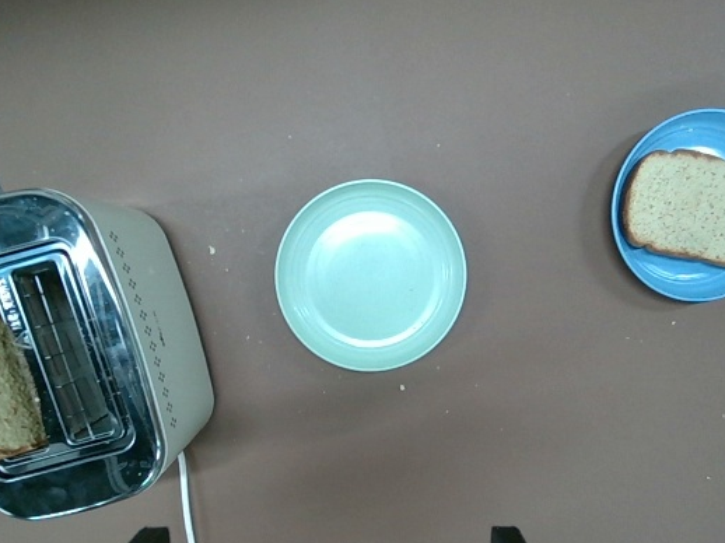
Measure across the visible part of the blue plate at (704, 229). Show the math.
Physical span ≈ 19.6 cm
Edges: (704, 109), (704, 300)
Span in the image = 300 − 109 = 191 px
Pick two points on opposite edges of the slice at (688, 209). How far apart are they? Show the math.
Physical span ≈ 10.6 cm
Edges: (679, 256), (700, 153)
Span in the image = √((700 − 679)² + (256 − 153)²) = 105 px
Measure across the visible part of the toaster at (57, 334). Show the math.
Physical span ≈ 24.2 cm
Edges: (8, 192), (115, 500)
Span in the image = √((115 − 8)² + (500 − 192)²) = 326 px
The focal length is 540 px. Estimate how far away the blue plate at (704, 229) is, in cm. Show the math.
Distance from the camera = focal length × physical span ÷ span in the image = 540 × 19.6 ÷ 191 = 55.4 cm
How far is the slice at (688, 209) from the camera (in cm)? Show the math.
Distance from the camera = focal length × physical span ÷ span in the image = 540 × 10.6 ÷ 105 = 54.5 cm
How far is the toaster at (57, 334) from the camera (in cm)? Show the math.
Distance from the camera = focal length × physical span ÷ span in the image = 540 × 24.2 ÷ 326 = 40.1 cm
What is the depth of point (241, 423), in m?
0.604
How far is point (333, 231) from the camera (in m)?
0.570
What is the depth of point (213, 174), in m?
0.566
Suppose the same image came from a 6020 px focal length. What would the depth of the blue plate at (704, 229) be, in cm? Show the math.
Distance from the camera = focal length × physical span ÷ span in the image = 6020 × 19.6 ÷ 191 = 617.8 cm
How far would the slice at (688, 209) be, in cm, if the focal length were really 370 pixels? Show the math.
Distance from the camera = focal length × physical span ÷ span in the image = 370 × 10.6 ÷ 105 = 37.4 cm
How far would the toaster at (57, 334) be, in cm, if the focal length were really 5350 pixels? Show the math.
Distance from the camera = focal length × physical span ÷ span in the image = 5350 × 24.2 ÷ 326 = 397.1 cm
